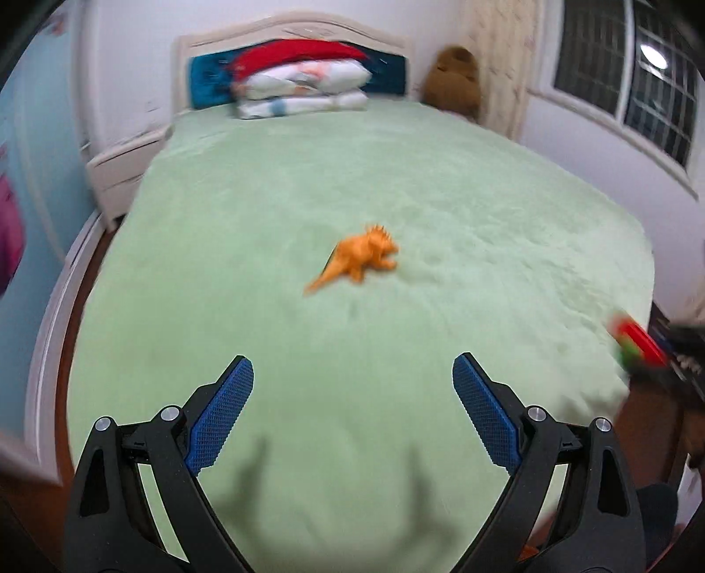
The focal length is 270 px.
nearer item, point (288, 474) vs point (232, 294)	point (288, 474)
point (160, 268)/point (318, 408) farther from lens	point (160, 268)
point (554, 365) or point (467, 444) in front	point (467, 444)
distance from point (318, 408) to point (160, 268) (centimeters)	24
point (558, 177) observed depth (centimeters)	77
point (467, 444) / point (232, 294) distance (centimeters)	24
